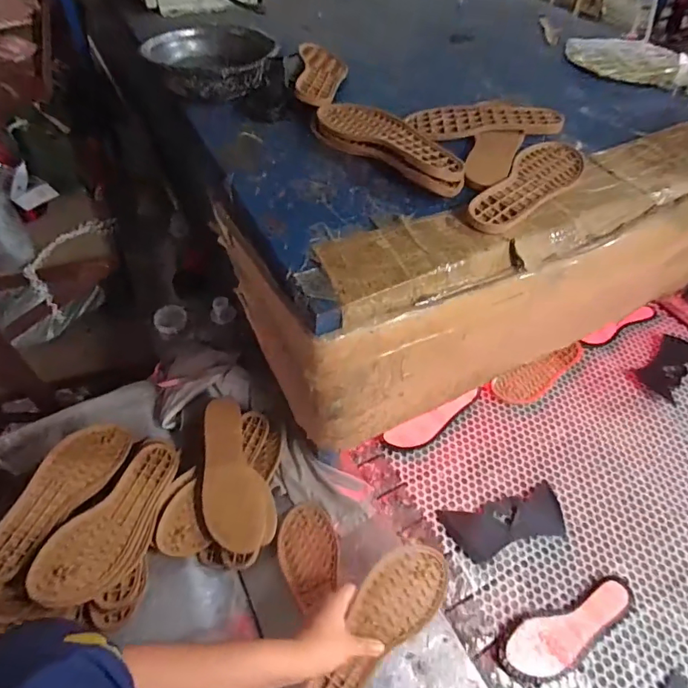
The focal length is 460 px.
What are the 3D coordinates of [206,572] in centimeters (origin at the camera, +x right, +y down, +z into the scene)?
(-20.2, 33.6, 67.7)

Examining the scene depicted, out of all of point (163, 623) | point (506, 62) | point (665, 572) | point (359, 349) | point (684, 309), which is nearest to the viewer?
point (359, 349)

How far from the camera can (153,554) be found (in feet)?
2.176

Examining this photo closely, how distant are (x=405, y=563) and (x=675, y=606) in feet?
1.475

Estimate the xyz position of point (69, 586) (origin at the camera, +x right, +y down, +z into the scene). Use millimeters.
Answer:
(-329, 290, 551)

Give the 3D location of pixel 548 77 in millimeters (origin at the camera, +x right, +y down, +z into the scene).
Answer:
(387, -505, 874)

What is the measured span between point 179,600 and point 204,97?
2.501 feet

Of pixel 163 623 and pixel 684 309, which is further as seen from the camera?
pixel 684 309

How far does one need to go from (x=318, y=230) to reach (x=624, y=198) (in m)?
0.413

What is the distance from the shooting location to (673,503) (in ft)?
2.635

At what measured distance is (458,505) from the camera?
2.583ft

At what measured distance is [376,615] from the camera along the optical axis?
55.9cm

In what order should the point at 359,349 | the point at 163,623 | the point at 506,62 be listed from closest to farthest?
the point at 359,349, the point at 163,623, the point at 506,62

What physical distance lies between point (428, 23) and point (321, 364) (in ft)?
3.055

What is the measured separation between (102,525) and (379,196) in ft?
1.888

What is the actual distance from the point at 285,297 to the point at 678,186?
22.55 inches

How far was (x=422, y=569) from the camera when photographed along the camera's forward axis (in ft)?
1.964

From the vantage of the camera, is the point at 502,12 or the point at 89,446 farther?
the point at 502,12

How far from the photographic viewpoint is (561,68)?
894mm

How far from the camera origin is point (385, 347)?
0.567m

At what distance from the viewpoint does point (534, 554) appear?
74.3cm

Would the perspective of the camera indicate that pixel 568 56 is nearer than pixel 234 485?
No

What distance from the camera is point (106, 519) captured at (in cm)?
62.2
